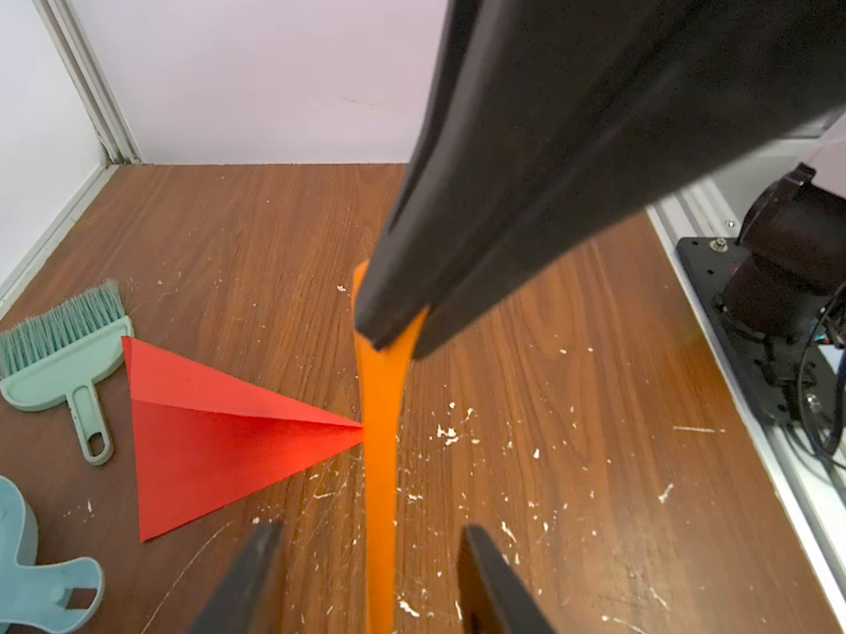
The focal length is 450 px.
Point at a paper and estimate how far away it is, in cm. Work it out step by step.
Location: (226, 436)
Edges: (134, 439), (348, 418)
Size in the image = √((348 - 134)² + (439 - 418)²) = 215 px
True size ≈ 17.9 cm
Distance from the camera = focal length · true size / size in the image = 450 · 17.9 / 215 = 37.5 cm
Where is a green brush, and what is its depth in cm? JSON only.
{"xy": [60, 349], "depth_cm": 43.0}
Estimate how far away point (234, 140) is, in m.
0.65
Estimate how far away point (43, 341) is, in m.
0.44
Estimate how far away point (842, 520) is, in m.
0.31
